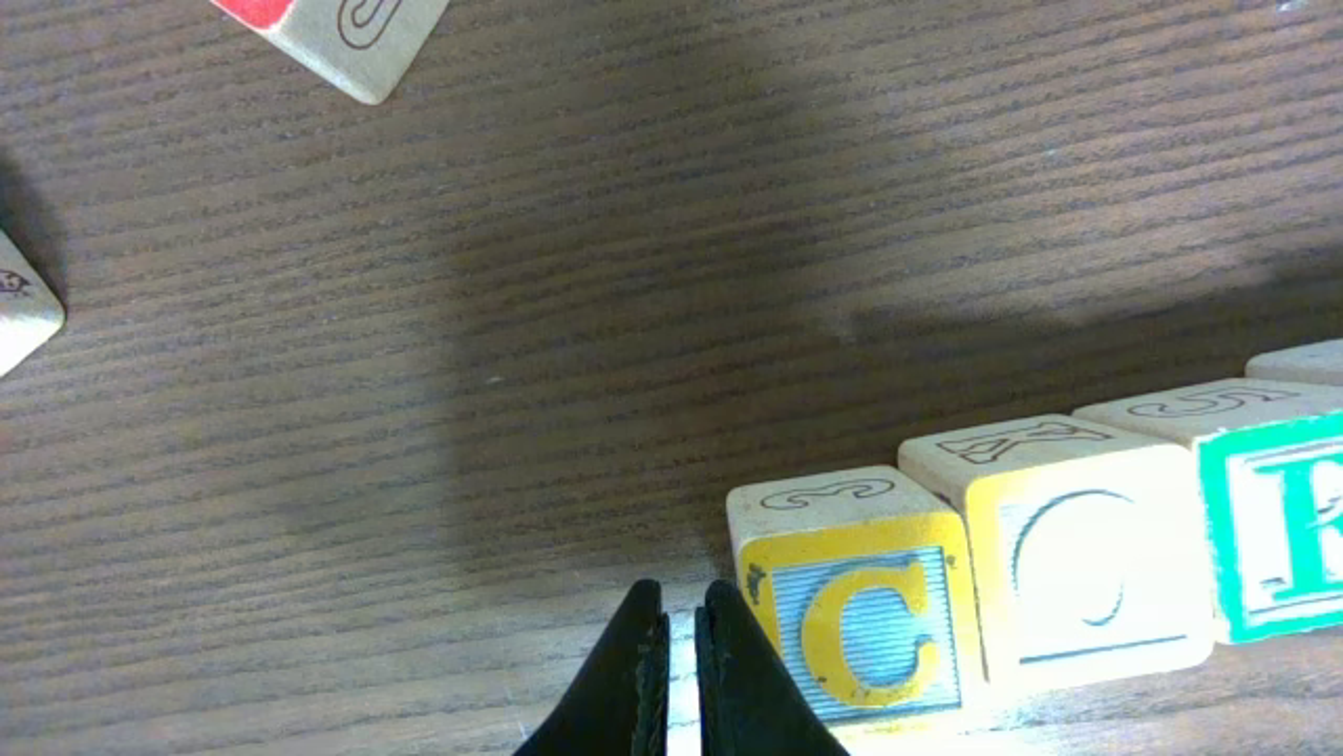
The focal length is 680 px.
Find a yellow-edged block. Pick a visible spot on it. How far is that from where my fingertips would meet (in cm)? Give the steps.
Where the fingertips would meet: at (669, 620), depth: about 9.5 cm
Yellow-edged block: at (850, 555), depth: about 8.5 cm
Forward = object depth - fingertip depth = 8.5 - 9.5 = -1.0 cm
Right of the fingertips: about 2.3 cm
Down from the fingertips: about -1.2 cm
Distance = sqrt(forward^2 + right^2 + down^2) = sqrt((-1.0)^2 + 2.3^2 + (-1.2)^2) = 2.8 cm
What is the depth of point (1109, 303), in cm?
11.4
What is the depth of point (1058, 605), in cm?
8.7
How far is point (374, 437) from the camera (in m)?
0.119
